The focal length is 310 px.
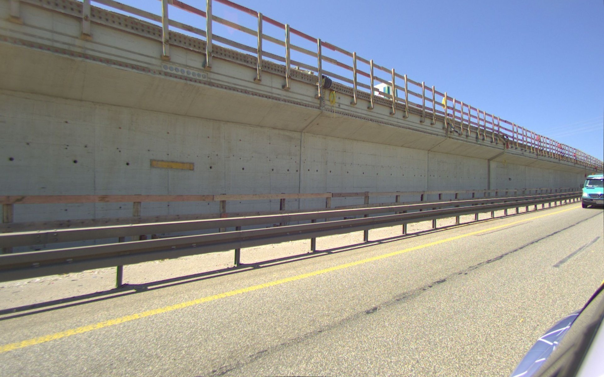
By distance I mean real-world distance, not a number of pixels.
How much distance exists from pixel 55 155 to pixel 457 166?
842 inches

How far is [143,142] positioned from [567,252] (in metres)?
10.7

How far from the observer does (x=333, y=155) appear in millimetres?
13143

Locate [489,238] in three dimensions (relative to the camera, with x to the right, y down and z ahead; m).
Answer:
(5.38, 1.46, 8.79)

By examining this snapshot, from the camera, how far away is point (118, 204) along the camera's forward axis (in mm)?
8008

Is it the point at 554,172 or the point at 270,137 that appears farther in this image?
the point at 554,172

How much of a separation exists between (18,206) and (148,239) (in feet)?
9.23

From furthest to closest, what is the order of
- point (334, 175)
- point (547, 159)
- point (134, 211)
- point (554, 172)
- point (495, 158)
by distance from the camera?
point (554, 172), point (547, 159), point (495, 158), point (334, 175), point (134, 211)

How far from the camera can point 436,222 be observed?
12364 mm

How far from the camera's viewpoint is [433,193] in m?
18.7

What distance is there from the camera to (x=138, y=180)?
8317 mm

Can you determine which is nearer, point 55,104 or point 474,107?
point 55,104

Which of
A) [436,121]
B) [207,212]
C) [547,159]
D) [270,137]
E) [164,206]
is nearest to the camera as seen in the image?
[164,206]

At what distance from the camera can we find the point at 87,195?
7.58 m

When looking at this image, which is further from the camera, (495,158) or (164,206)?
(495,158)

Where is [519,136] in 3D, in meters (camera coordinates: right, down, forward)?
(18.33, -3.90, 25.85)

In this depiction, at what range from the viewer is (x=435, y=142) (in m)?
17.9

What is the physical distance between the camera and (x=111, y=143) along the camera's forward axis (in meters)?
7.91

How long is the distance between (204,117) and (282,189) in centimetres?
366

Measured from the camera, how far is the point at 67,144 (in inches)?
287

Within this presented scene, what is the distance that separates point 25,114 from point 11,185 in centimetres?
153

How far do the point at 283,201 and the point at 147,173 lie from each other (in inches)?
153

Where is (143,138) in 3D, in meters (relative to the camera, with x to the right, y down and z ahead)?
(-4.16, -1.22, 8.40)
